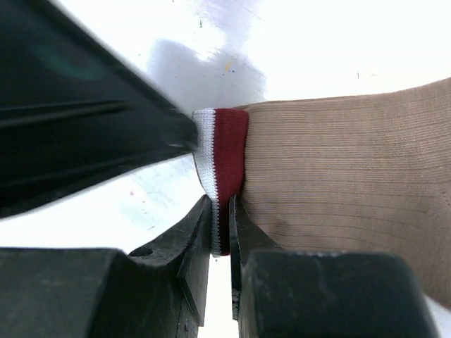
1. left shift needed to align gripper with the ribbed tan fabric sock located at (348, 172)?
No
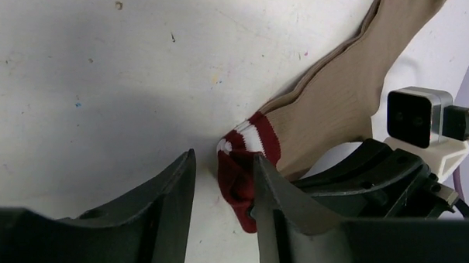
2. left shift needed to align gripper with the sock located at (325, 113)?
No
